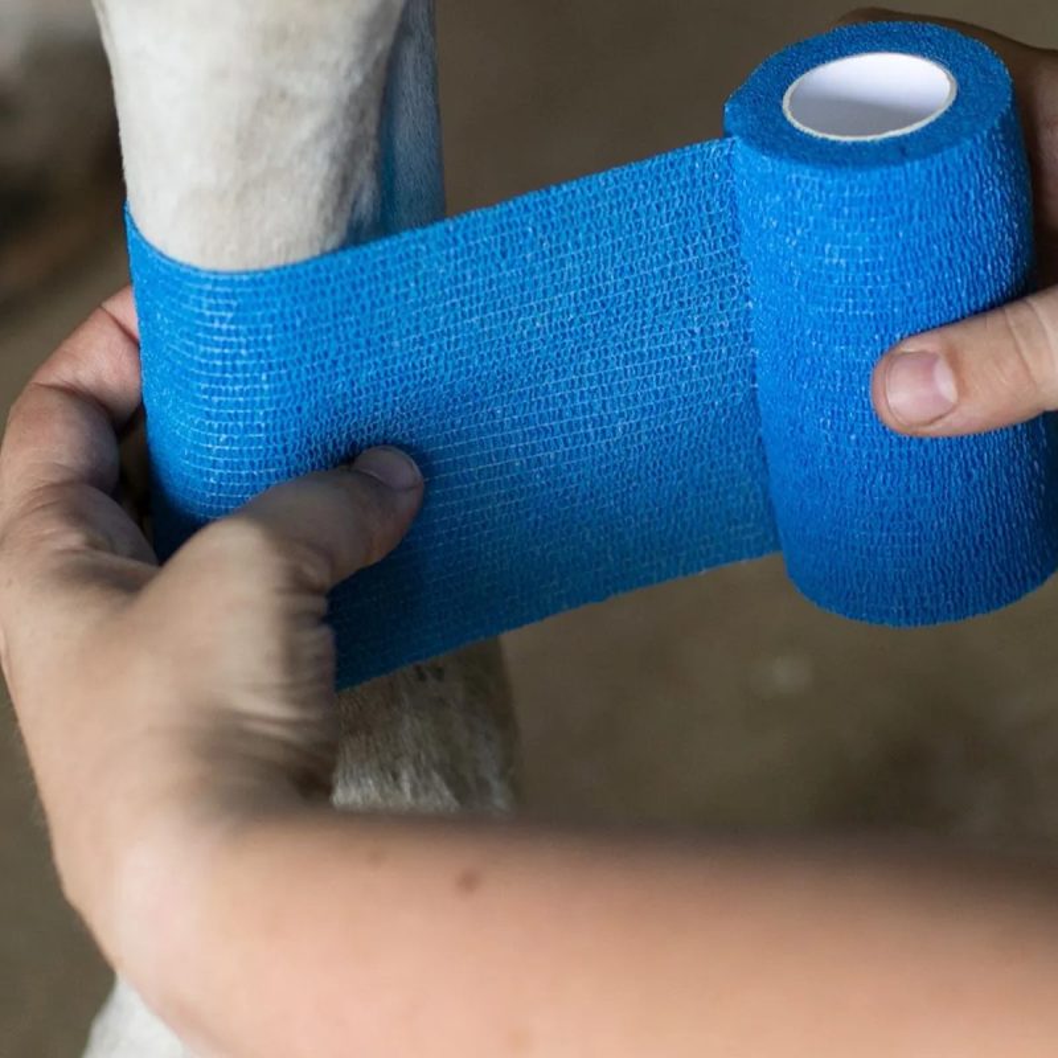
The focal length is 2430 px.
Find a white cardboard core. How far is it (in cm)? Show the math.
Position in the image: (869, 97)
Edge pixels: (783, 107), (956, 86)
Apparent size = sqrt((956 - 783)^2 + (107 - 86)^2) = 174 px
Real size: about 3.1 cm
Distance from the camera = focal length * real size / apparent size = 2430 * 3.1 / 174 = 43.3 cm
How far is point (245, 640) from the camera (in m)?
0.380
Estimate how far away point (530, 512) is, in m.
0.464
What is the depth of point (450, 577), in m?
0.464
